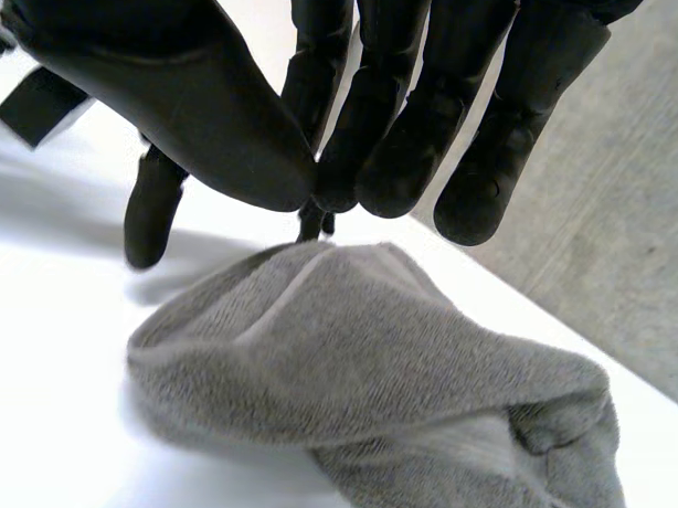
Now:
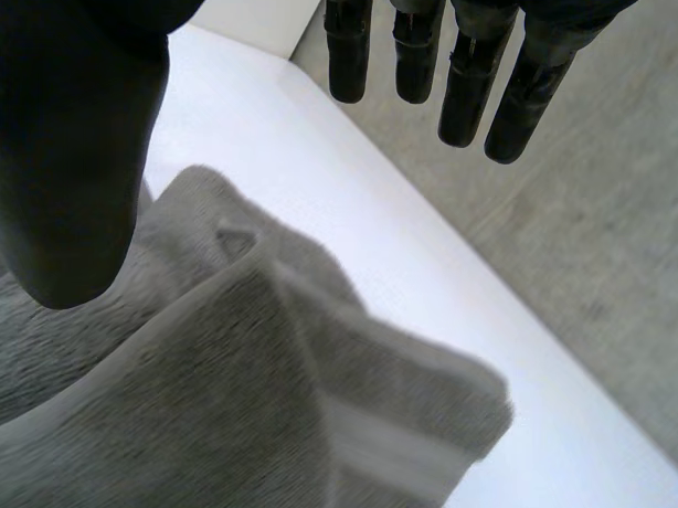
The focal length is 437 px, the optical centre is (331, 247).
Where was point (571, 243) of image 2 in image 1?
[647, 280]
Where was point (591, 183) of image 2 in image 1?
[653, 214]
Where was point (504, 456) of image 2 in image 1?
out of view
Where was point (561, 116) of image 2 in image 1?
[602, 153]
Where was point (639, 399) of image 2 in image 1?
out of view
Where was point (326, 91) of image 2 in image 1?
hidden
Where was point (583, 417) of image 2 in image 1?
out of view
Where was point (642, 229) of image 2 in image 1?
out of view
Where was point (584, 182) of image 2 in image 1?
[645, 214]
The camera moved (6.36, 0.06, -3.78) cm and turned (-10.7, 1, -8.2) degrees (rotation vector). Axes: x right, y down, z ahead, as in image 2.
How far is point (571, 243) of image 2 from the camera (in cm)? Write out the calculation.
Same point in image 1: (647, 280)
Lens distortion: small
Without the rotation = (647, 280) rotated by (10.7, -1, 8.2) degrees = (632, 242)
Disparity in x = 632 - 571 = 61 px
Pixels from centre = 632 - 331 = 301 px
Depth = (focal length × move right - pixels from centre × move ahead) / disparity = (437 × 6.36 - 301 × (-3.78)) / 61 = (2779.32 - (-1137.78)) / 61 = 3917.1 / 61 = 64.2 cm
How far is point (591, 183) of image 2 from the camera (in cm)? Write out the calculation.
Same point in image 1: (653, 214)
Lens distortion: small
Without the rotation = (653, 214) rotated by (10.7, -1, 8.2) degrees = (656, 178)
Disparity in x = 656 - 591 = 65 px
Pixels from centre = 656 - 331 = 325 px
Depth = (focal length × move right - pixels from centre × move ahead) / disparity = (437 × 6.36 - 325 × (-3.78)) / 65 = (2779.32 - (-1228.5)) / 65 = 4007.82 / 65 = 61.7 cm
